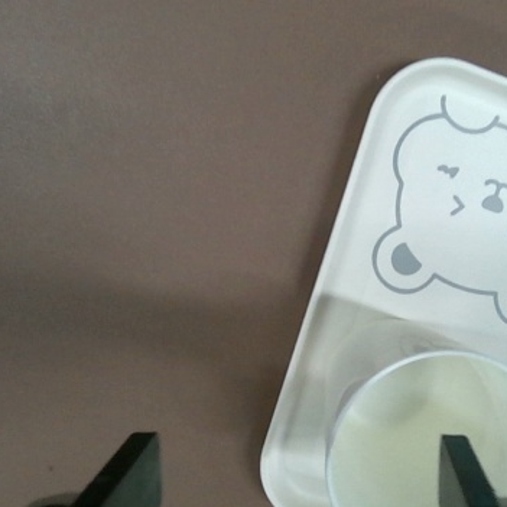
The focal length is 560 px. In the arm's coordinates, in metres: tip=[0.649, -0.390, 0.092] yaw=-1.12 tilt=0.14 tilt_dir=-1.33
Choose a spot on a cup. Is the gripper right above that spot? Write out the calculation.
Cup: pixel (410, 387)
Going straight down, the gripper lands at: (283, 377)
Gap right in the image ≈ 0.059 m
Gap up in the image ≈ -0.010 m
Image right, in the arm's axes = (cos(yaw), sin(yaw)) = (cos(-1.12), sin(-1.12)) = (0.436, -0.900)
Image up, in the arm's axes = (-sin(yaw), cos(yaw)) = (0.900, 0.436)
Move = gap right × image right + gap up × image up = 0.059 × (0.436, -0.900) + (-0.010) × (0.900, 0.436) = (0.017, -0.057) m
Target = tip + move = (0.649, -0.390) + (0.017, -0.057) = (0.666, -0.447) m
Length of the move = √(0.017² + (-0.057)²) = 0.059 m
Lined up (within 0.02 m)? 0.059 ≥ 0.02, so no
